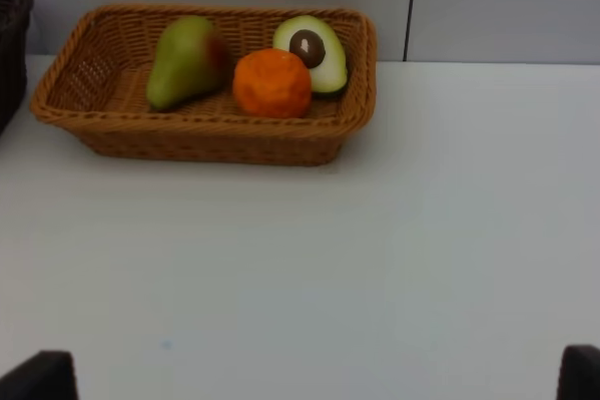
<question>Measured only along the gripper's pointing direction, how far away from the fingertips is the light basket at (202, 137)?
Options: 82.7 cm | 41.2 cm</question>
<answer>41.2 cm</answer>
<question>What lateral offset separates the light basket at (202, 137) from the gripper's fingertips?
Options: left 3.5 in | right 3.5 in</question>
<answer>left 3.5 in</answer>
